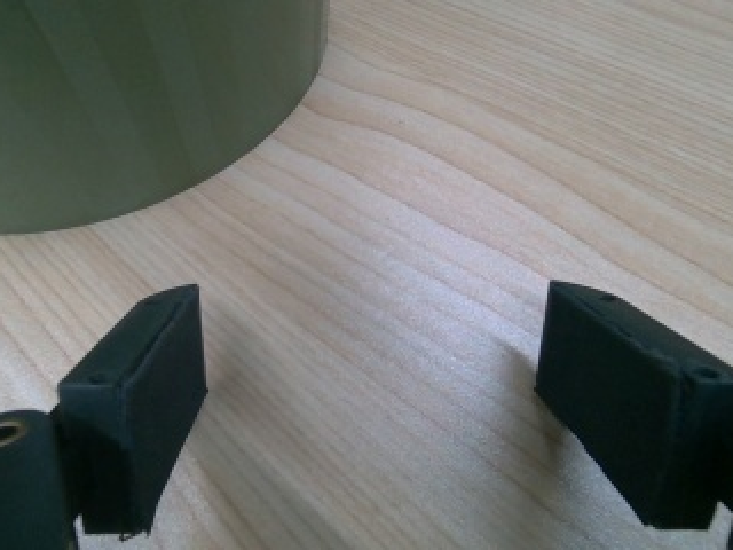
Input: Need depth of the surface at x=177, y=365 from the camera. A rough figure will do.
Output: 75 millimeters.
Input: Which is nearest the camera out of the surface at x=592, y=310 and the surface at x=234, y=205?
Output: The surface at x=592, y=310.
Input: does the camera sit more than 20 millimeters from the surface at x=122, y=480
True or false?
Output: True.
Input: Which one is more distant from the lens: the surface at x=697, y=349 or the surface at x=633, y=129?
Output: The surface at x=633, y=129.
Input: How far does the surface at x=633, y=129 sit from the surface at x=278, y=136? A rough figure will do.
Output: 101 millimeters.
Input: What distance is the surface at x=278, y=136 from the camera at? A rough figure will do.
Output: 142 millimeters.
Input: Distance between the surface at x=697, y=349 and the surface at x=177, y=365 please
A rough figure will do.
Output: 72 millimeters.
